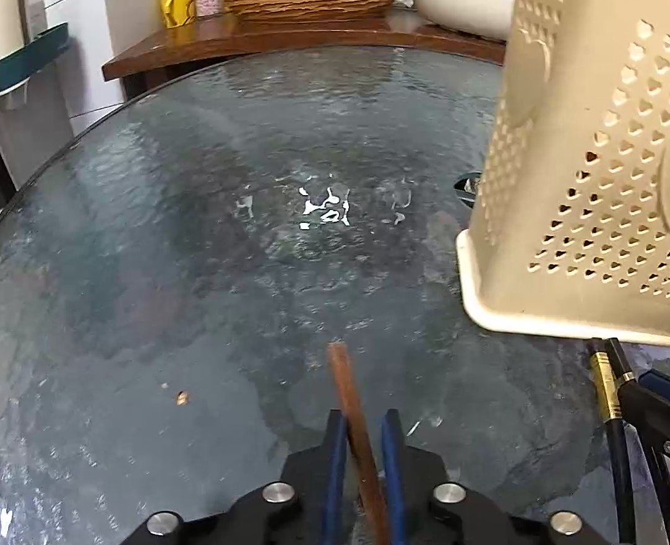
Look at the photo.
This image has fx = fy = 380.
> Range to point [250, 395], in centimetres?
About 14 cm.
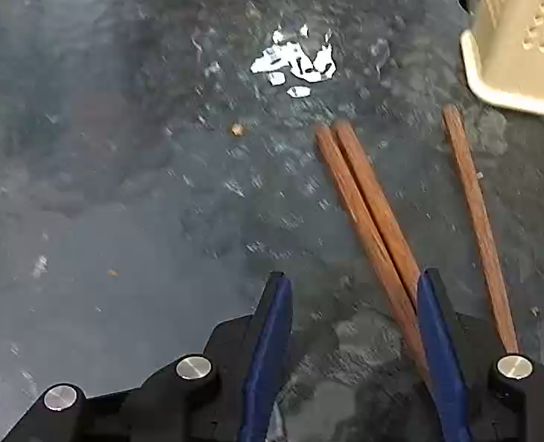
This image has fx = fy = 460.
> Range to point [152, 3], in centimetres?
About 25 cm.
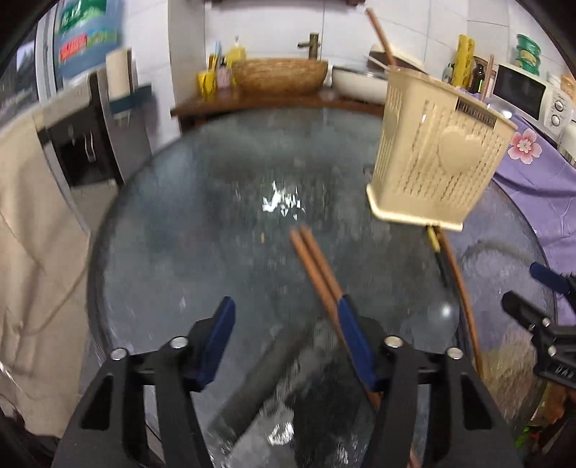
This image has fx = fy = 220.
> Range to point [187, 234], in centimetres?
About 21 cm.
